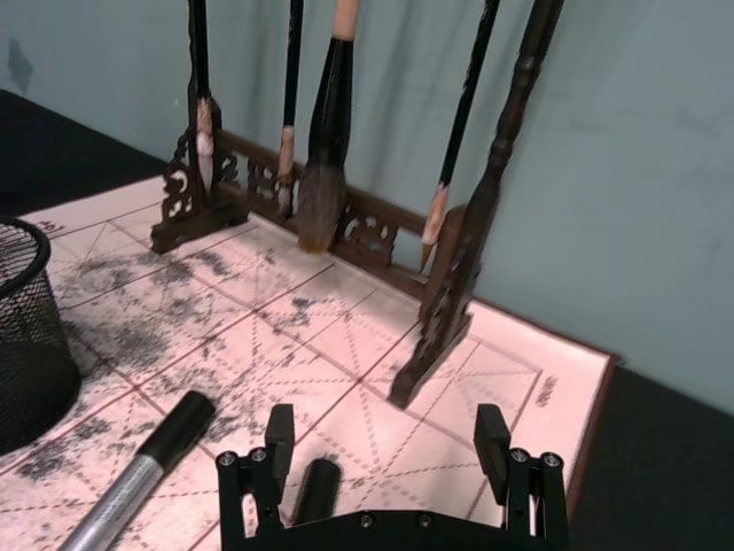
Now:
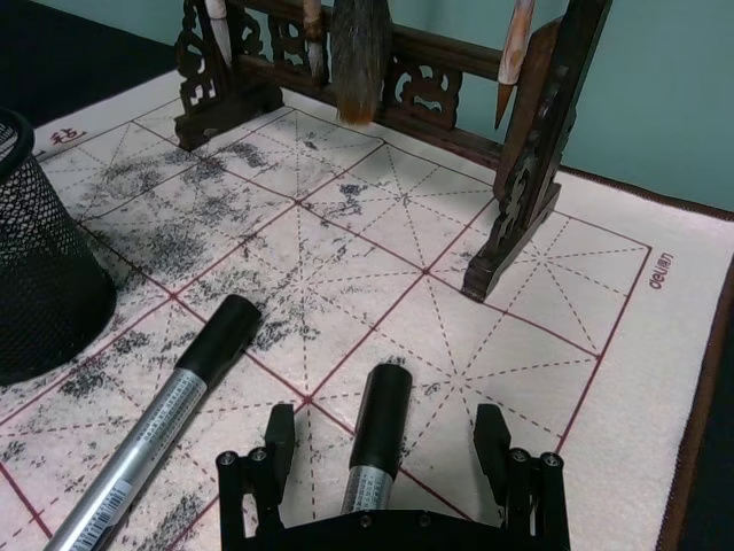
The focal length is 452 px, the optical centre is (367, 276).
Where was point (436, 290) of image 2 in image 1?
[367, 398]
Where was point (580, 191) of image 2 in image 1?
[488, 320]
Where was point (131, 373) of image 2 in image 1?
[89, 458]
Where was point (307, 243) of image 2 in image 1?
[261, 348]
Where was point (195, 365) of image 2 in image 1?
[156, 452]
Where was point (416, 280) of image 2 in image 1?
[351, 387]
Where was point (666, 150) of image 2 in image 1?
[552, 294]
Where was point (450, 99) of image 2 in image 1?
[387, 244]
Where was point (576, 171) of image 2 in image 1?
[486, 303]
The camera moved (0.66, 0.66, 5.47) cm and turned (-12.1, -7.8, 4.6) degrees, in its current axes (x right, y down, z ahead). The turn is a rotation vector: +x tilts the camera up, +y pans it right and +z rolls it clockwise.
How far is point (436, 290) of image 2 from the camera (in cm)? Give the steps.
Match in image 1: (367, 398)
Lens distortion: small
Corrected for the turn = (367, 398) rotated by (12.1, 7.8, -4.6) degrees = (434, 298)
Shift in y = 298 - 290 = 8 px, too small to triangulate
Depth ~ 25.0 cm
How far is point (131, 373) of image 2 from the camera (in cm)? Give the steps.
Match in image 1: (89, 458)
Lens distortion: small
Corrected for the turn = (89, 458) rotated by (12.1, 7.8, -4.6) degrees = (191, 363)
Shift in x = 191 - 131 = 60 px
Pixels from centre = 191 - 367 = -176 px
Depth = (focal length * move right - pixels from centre * move ahead) / shift = (452 * 0.66 - (-176) * 5.47) / 60 = (298.32 - (-962.72)) / 60 = 1261.04 / 60 = 21.0 cm
